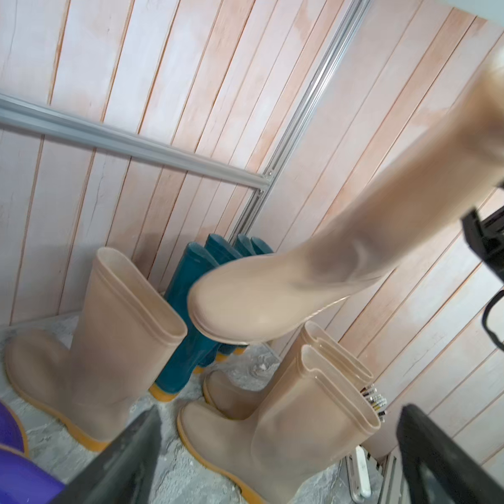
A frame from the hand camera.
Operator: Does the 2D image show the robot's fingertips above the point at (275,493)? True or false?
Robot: True.
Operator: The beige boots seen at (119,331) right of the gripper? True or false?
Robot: false
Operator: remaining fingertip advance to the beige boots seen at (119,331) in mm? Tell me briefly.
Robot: The beige boots seen at (119,331): 212 mm.
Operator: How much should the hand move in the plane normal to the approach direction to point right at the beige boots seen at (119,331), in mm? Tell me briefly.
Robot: Shift 199 mm to the left and 147 mm down.
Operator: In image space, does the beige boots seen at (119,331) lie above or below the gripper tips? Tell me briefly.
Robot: The beige boots seen at (119,331) appears above the gripper tips in the picture.
